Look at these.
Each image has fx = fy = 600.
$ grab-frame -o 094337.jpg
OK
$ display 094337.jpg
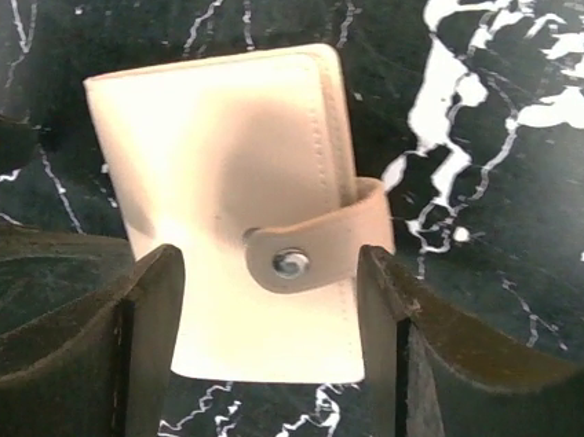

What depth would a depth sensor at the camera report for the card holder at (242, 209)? About 17.1 cm
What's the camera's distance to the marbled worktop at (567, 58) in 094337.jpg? About 14.7 cm
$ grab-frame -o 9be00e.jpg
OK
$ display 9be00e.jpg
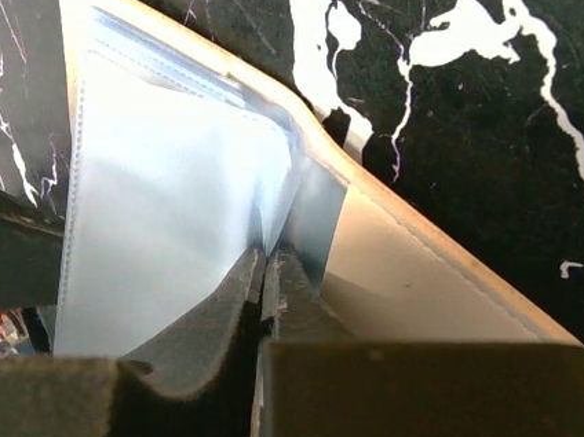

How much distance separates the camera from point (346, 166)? About 11.9 cm
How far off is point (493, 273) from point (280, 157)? About 4.9 cm
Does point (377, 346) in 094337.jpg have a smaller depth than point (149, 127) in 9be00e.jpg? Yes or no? Yes
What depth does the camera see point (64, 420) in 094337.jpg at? About 7.2 cm
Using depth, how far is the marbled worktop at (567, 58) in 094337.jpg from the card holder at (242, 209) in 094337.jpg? About 9.4 cm
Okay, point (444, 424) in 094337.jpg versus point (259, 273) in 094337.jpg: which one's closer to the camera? Point (444, 424) in 094337.jpg
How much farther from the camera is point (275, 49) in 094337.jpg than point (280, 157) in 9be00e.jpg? 4.0 cm
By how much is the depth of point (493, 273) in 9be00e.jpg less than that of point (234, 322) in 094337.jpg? 7.6 cm
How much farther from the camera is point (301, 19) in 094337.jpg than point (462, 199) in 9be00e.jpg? 5.5 cm
